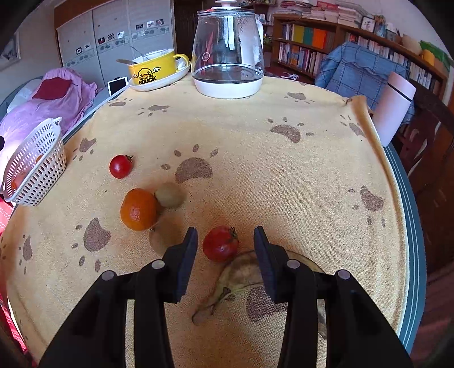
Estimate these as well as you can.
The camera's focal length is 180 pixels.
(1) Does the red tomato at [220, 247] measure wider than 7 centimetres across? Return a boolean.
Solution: False
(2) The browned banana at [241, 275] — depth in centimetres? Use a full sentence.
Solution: The browned banana at [241, 275] lies at roughly 11.5 centimetres from the camera.
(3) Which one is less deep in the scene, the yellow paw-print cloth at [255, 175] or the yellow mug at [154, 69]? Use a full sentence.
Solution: Of the yellow paw-print cloth at [255, 175] and the yellow mug at [154, 69], the camera is closer to the yellow paw-print cloth.
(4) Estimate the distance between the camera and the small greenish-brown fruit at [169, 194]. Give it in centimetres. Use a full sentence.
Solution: The distance between the lens and the small greenish-brown fruit at [169, 194] is 15.8 centimetres.
